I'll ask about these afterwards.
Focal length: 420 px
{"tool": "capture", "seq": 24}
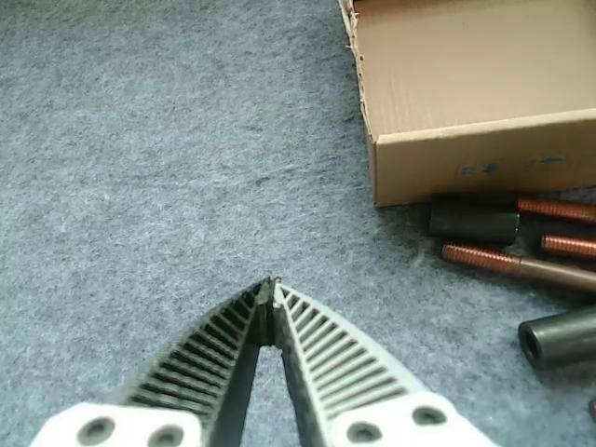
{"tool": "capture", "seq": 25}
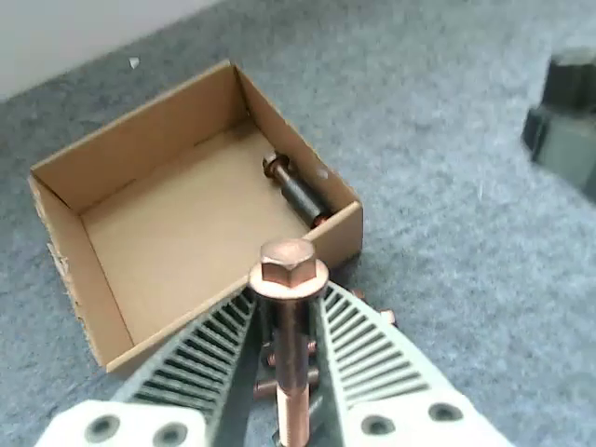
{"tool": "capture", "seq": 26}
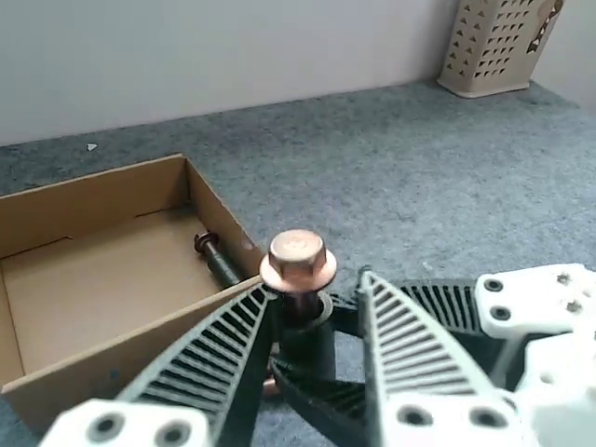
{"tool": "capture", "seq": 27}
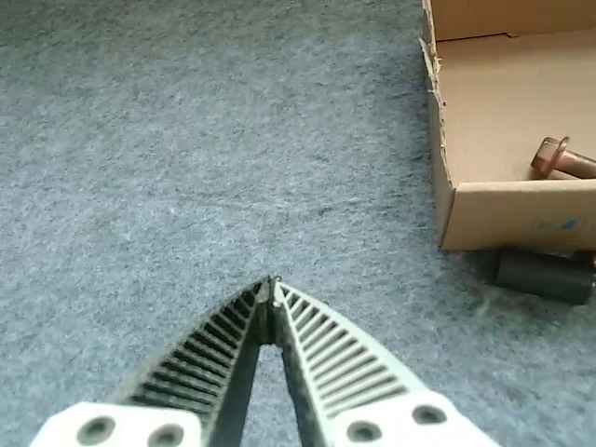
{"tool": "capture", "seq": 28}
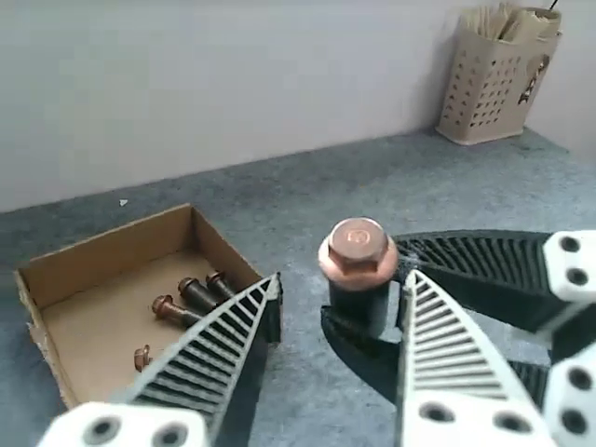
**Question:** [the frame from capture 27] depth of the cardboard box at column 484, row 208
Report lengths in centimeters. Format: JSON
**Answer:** {"result_cm": 16.0}

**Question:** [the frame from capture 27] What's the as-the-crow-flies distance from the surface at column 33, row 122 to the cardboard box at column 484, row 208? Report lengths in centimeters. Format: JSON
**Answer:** {"result_cm": 31.8}

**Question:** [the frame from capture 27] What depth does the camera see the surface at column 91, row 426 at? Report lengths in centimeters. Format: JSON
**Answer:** {"result_cm": 7.3}

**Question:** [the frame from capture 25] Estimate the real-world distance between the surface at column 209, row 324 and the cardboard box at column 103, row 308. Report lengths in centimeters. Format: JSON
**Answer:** {"result_cm": 16.6}

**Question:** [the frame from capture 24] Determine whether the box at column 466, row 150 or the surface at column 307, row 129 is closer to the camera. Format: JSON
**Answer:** {"result": "box at column 466, row 150"}

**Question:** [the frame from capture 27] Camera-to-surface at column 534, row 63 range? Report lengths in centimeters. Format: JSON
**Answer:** {"result_cm": 24.1}

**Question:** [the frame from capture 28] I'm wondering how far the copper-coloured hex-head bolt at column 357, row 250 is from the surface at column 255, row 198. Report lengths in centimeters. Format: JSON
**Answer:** {"result_cm": 39.2}

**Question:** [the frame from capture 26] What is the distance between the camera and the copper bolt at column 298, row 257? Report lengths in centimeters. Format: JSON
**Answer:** {"result_cm": 11.0}

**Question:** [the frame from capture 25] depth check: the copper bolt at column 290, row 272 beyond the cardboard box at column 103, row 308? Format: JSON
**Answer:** {"result": false}

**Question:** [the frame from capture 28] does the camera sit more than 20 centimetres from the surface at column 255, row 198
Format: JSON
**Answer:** {"result": true}

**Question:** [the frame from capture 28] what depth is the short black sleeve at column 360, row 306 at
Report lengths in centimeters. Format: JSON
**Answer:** {"result_cm": 11.9}

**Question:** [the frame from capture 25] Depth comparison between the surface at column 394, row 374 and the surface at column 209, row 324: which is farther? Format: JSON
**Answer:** {"result": "surface at column 209, row 324"}

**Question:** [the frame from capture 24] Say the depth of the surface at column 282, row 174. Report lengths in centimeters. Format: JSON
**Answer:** {"result_cm": 21.9}

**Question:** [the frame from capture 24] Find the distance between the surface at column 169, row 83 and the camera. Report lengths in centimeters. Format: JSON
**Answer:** {"result_cm": 26.8}

